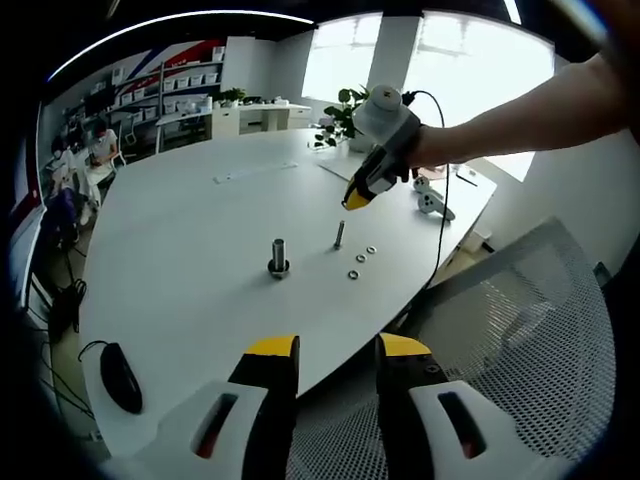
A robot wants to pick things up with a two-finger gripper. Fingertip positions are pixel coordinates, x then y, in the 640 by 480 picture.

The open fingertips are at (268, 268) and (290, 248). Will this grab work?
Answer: Yes

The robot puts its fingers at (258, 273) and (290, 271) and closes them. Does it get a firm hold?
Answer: No

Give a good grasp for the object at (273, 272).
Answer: [[263, 259], [293, 256]]

